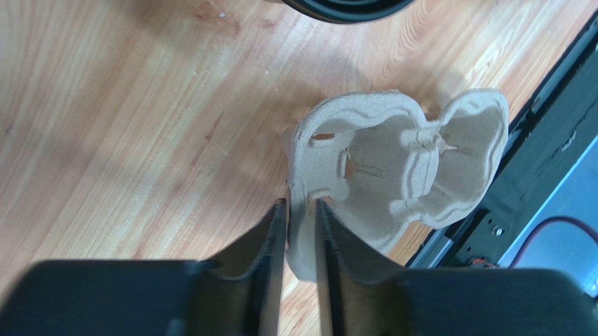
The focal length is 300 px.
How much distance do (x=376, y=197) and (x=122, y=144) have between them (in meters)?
0.154

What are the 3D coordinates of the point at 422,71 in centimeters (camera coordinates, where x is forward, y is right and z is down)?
(23.8, 9.4, -7.9)

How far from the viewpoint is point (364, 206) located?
0.197 meters

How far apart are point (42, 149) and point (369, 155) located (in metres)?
0.183

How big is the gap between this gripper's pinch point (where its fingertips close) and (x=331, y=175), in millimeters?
65

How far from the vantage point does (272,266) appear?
0.240 feet

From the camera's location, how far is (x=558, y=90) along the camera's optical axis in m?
0.324

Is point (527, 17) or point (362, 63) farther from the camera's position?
point (527, 17)

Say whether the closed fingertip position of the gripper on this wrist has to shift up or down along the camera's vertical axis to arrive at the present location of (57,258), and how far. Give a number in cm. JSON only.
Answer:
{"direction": "down", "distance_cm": 3.3}

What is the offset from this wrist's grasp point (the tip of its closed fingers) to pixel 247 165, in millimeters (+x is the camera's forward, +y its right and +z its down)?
(58, -37, -22)

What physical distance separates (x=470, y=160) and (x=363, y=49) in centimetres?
11.2

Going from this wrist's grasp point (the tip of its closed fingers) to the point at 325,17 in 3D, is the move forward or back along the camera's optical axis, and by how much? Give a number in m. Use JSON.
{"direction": "back", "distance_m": 0.050}

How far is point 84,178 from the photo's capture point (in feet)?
0.553

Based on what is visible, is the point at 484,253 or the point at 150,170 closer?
the point at 150,170

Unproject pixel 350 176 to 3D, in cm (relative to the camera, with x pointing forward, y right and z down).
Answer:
(21.3, 3.3, 0.4)

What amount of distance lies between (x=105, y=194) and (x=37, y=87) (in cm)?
6.4

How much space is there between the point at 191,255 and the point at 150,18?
151 millimetres

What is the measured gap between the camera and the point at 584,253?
525 millimetres

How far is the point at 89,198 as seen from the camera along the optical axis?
17.4 cm

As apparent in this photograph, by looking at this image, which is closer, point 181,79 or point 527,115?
point 181,79

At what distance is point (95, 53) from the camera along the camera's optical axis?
0.491ft

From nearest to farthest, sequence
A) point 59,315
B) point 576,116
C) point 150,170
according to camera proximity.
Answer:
point 59,315, point 150,170, point 576,116

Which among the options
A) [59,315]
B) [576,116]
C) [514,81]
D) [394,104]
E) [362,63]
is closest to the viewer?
[59,315]

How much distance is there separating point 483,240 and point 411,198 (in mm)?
236

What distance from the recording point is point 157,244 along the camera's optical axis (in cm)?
20.2

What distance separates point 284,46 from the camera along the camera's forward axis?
0.187 metres

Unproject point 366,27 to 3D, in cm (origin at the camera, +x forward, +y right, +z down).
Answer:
(20.5, 4.3, -9.7)
